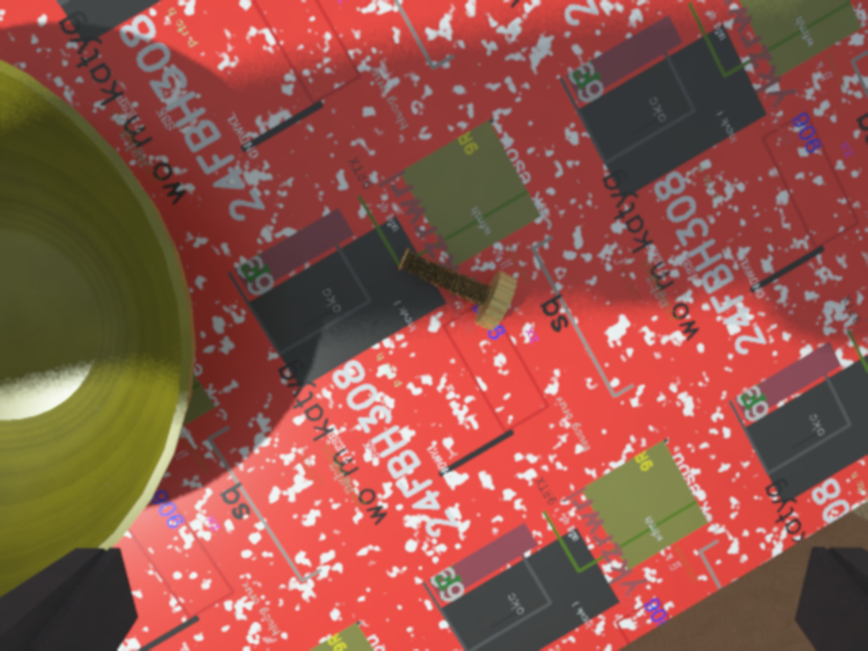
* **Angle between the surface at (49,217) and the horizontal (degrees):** 11
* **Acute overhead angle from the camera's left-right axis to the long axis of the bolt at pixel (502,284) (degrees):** 24
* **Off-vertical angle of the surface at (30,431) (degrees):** 79
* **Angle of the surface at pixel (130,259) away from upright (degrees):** 53
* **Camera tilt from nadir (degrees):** 7
